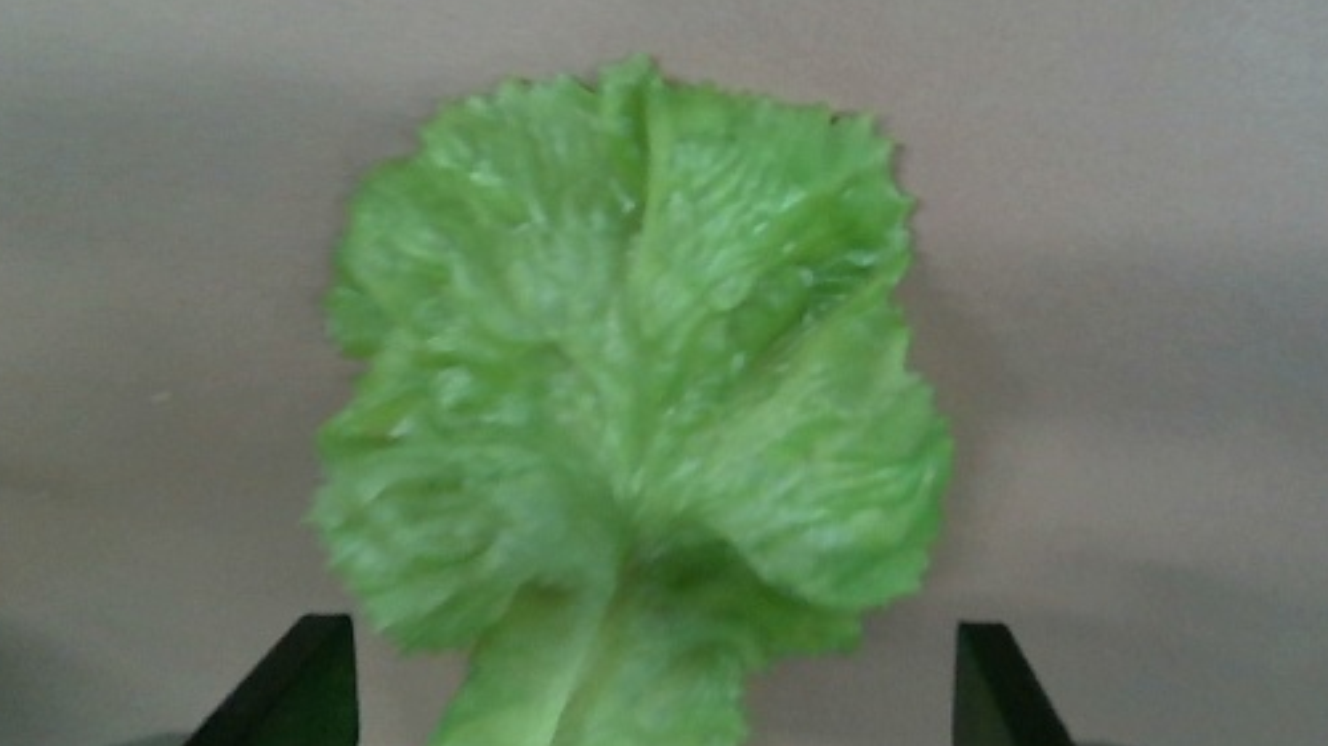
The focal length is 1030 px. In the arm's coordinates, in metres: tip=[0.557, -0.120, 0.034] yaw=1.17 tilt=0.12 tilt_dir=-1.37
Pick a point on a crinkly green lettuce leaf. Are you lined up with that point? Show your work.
Crinkly green lettuce leaf: pixel (638, 444)
Spot straight below the gripper: (688, 559)
Offset right in the picture: about -0.008 m
Offset up in the picture: about 0.022 m
Picture right, in the arm's axes = (cos(yaw), sin(yaw)) = (cos(1.17), sin(1.17)) = (0.390, 0.921)
Picture up, in the arm's axes = (-sin(yaw), cos(yaw)) = (-0.921, 0.390)
Move = offset right * picture right + offset up * picture up = -0.008 * (0.390, 0.921) + 0.022 * (-0.921, 0.390) = (-0.023, 0.001) m
Target = tip + move = (0.557, -0.120) + (-0.023, 0.001) = (0.534, -0.119) m
Distance to move = sqrt((-0.023)^2 + 0.001^2) = 0.023 m
Lined up (within 0.02 m)? 0.023 >= 0.02, so no
